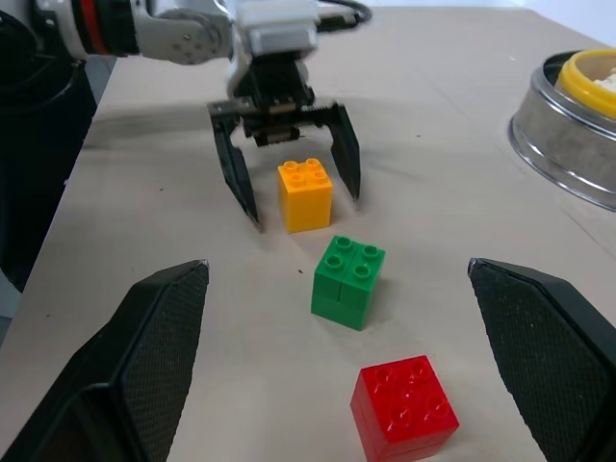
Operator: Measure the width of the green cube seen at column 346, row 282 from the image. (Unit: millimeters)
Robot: About 30 millimeters.
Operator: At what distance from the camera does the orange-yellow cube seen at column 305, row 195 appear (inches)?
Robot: About 9.7 inches.
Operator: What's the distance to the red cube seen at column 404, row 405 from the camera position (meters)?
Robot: About 0.152 meters.
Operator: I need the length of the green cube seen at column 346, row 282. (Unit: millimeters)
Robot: About 46 millimeters.
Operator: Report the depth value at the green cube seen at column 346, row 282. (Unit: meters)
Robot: About 0.194 meters.
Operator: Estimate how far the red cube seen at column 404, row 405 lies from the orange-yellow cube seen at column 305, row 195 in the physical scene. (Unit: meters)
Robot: About 0.138 meters.
